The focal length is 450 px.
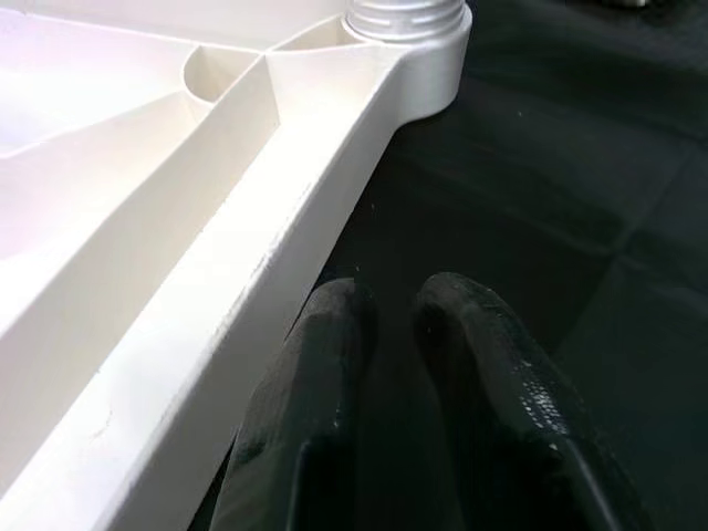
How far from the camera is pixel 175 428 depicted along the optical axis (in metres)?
0.08

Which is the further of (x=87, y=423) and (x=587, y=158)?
(x=587, y=158)

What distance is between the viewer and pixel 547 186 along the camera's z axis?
18.8cm

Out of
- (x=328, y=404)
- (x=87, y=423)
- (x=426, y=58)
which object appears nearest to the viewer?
(x=328, y=404)

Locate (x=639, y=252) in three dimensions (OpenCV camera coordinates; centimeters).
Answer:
(10.6, -0.5, 16.6)

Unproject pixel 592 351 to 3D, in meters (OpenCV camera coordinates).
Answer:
(0.076, 0.028, 0.144)

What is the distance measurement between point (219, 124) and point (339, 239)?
0.06 meters

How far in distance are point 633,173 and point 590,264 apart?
0.191ft

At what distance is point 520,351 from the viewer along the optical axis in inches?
2.61

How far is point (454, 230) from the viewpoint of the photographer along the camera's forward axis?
0.567 ft

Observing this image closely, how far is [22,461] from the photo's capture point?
0.386 ft

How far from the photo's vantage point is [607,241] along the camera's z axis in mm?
170

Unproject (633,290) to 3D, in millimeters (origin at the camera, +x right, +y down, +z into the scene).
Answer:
(98, 9, 157)

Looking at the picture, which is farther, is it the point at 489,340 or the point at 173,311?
the point at 173,311

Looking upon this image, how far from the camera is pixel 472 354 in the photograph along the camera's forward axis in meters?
0.07

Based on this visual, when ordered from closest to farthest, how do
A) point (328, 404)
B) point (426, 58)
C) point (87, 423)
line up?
point (328, 404), point (87, 423), point (426, 58)

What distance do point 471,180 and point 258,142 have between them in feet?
0.30

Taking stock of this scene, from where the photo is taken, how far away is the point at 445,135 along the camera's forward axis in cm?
20.9

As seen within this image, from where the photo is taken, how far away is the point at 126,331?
14.2cm

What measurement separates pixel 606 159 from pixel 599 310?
0.08 meters

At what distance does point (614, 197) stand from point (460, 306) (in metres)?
0.14

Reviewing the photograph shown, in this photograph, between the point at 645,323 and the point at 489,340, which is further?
the point at 645,323

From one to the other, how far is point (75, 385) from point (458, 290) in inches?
4.46
